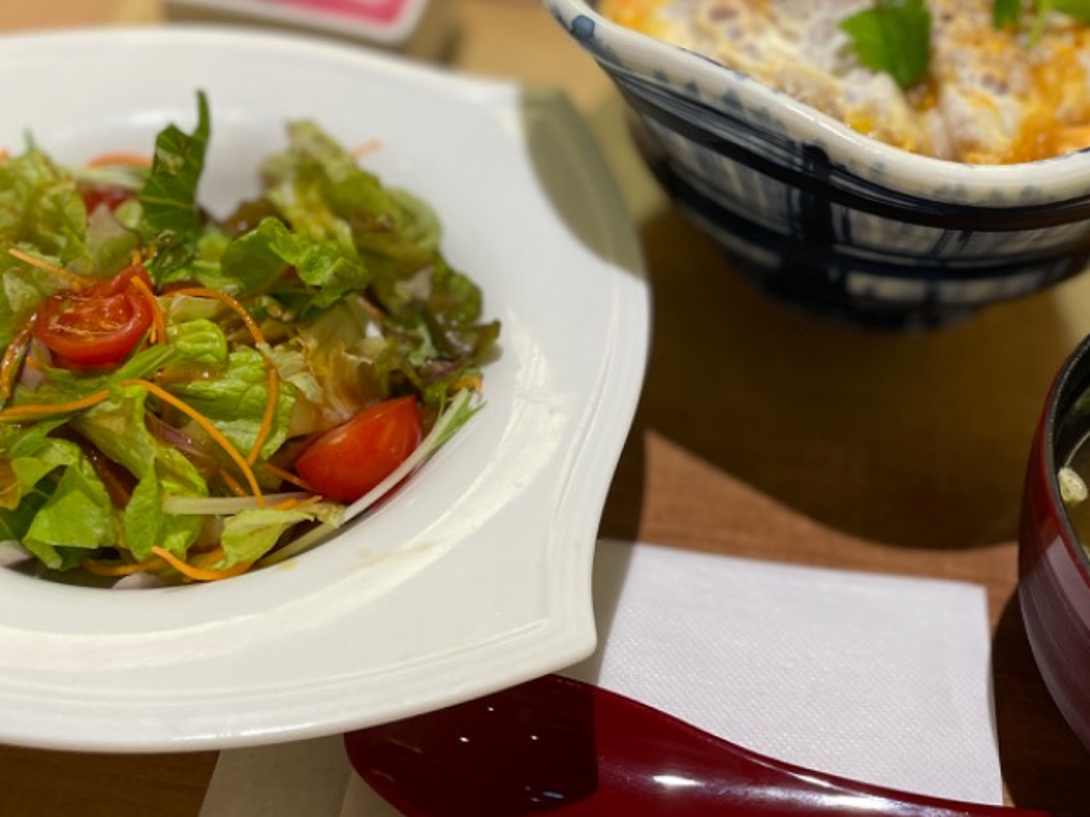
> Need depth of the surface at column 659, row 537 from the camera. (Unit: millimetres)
363
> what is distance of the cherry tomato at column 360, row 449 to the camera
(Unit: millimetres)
339
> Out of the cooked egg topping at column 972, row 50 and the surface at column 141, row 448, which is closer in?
surface at column 141, row 448
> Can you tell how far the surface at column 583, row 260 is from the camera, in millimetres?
368
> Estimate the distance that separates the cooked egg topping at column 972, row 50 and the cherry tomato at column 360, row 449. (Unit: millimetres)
143
